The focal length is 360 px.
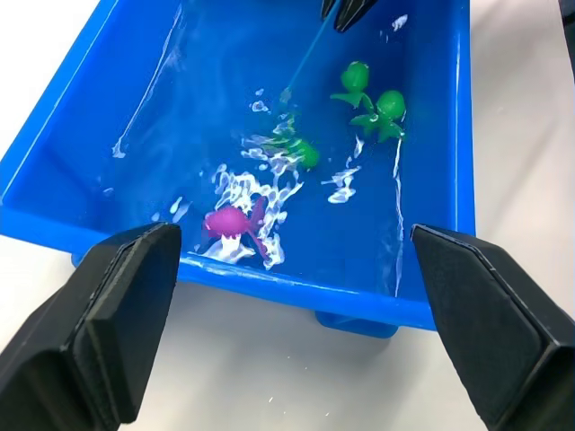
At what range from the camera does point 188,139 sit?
0.22 meters

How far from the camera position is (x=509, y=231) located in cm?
23.5

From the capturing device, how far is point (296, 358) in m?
0.19

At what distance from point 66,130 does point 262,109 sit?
115 mm

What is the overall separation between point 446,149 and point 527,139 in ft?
0.55

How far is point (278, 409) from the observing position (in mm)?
184

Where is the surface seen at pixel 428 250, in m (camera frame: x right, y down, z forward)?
(0.037, 0.009, 0.092)

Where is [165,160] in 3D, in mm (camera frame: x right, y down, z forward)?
(-73, -34, 216)

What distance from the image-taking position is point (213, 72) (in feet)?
0.81

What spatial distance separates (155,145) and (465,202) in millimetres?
177

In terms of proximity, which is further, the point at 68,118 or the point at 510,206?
the point at 510,206

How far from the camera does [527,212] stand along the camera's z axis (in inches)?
9.60

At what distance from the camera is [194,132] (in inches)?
8.85

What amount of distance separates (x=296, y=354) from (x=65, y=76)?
7.12 inches

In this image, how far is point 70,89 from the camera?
0.538 feet

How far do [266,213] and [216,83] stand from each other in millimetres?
105

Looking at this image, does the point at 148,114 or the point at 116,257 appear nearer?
the point at 116,257

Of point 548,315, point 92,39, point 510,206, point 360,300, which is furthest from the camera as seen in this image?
point 510,206

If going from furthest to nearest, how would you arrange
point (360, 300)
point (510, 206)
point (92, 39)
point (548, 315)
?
point (510, 206) → point (92, 39) → point (360, 300) → point (548, 315)

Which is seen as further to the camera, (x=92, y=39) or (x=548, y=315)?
(x=92, y=39)

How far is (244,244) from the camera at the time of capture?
19.4cm

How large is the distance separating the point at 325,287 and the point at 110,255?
0.08m

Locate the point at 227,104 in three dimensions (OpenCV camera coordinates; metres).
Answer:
(-0.038, -0.075, 0.235)
